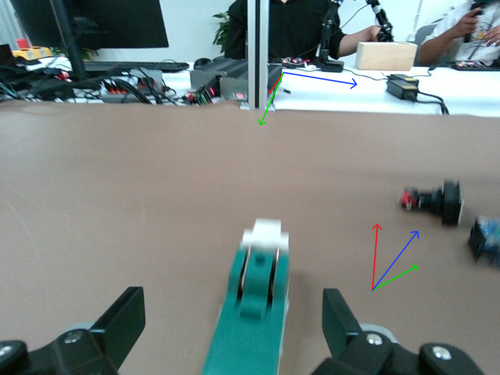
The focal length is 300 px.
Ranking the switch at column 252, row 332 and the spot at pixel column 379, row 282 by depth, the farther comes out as the spot at pixel column 379, row 282.
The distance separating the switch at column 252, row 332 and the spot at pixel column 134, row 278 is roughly 133 mm.
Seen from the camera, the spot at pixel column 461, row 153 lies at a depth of 498 mm.
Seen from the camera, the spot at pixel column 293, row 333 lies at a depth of 227 mm.
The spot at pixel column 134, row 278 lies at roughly 274 mm from the camera.
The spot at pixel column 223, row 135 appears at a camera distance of 570 mm.
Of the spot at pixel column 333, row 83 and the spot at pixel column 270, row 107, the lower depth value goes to the spot at pixel column 270, row 107.
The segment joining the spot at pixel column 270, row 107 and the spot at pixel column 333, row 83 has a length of 411 mm.
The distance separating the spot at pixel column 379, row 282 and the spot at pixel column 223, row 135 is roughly 391 mm.
